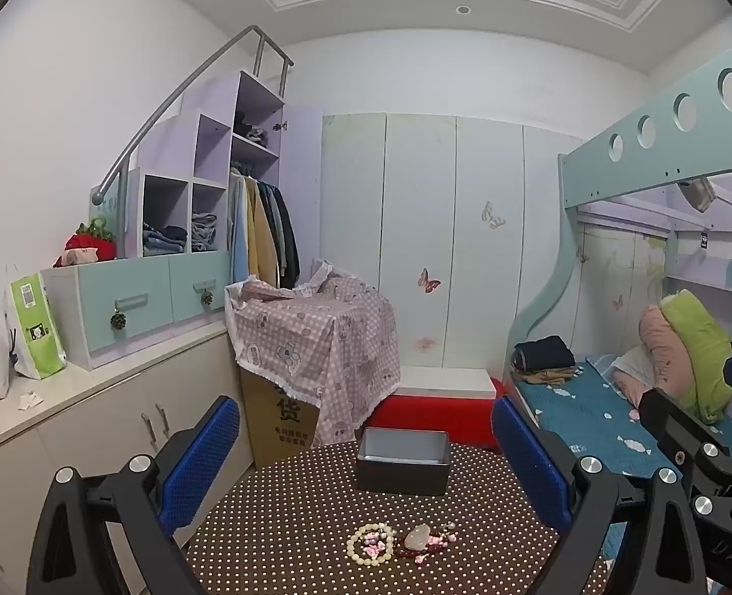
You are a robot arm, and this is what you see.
Give me the range from the camera to point column 271, row 136. Write numbers in words. Answer: One hundred seventy centimetres
Is point column 313, row 254 nearer the camera than point column 491, row 456, or is it the reverse? Answer: Point column 491, row 456
Can you estimate how far point column 445, row 155 is from point column 491, row 456? Write numbers in words. Answer: One hundred sixty-one centimetres
Looking at this photo, what's the depth of point column 445, row 155? Write numbers in words. Answer: One hundred sixty-five centimetres
Depth estimate for point column 461, row 48, please. Write numbers in words. Answer: One hundred fifty-three centimetres
farther from camera: point column 445, row 236 than point column 242, row 343? Answer: Yes
In the actual world, point column 313, row 254 is how far from point column 271, row 136? Write numbers in words. Answer: Seventy-nine centimetres
